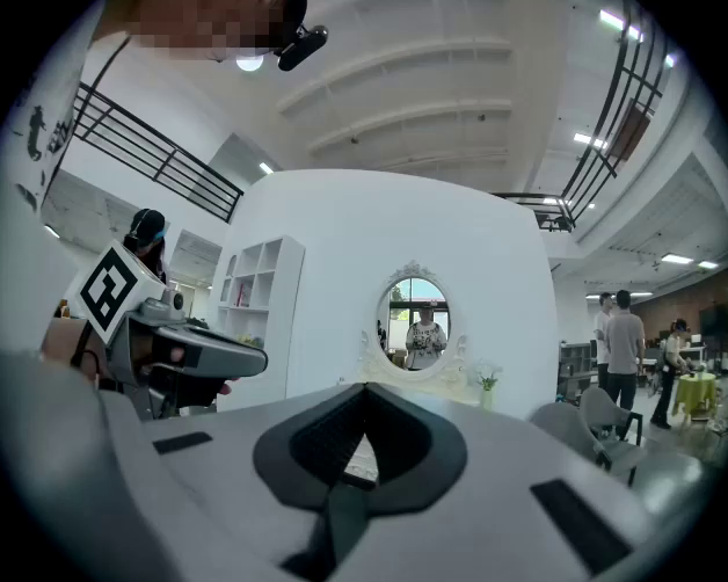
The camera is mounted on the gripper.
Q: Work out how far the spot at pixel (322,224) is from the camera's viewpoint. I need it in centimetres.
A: 158.3 centimetres
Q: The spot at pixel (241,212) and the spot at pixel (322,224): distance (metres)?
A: 2.112 metres
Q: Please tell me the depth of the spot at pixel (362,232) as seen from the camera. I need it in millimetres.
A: 1360 millimetres
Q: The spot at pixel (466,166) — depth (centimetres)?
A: 318.2 centimetres
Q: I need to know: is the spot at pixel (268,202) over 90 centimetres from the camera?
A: yes
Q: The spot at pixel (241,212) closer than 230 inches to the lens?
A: yes
